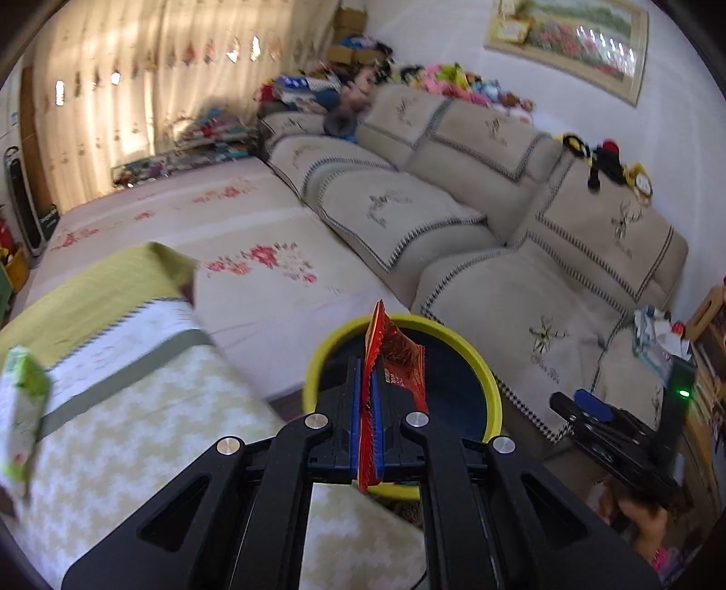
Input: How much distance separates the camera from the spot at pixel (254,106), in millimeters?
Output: I'd say 2013 millimeters.
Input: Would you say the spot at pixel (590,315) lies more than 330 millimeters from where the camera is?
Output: yes
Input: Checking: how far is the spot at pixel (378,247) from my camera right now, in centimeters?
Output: It's roughly 104.7 centimeters from the lens.
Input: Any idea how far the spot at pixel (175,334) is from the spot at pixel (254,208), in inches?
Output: About 55.0 inches apart.
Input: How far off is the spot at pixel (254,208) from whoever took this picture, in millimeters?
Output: About 1441 millimeters.
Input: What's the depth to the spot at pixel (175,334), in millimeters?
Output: 229 millimeters, roughly.
